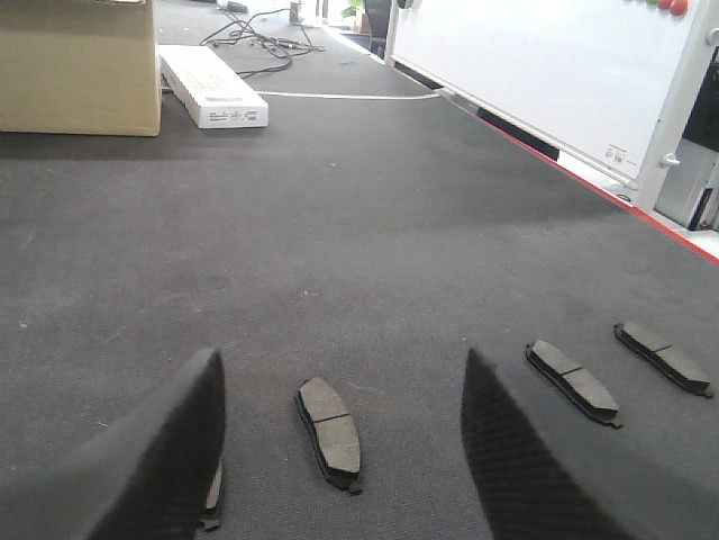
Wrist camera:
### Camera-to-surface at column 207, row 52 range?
~1463 millimetres

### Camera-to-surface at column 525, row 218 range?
~870 millimetres

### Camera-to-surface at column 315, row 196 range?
~861 millimetres

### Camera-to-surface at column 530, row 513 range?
~88 millimetres

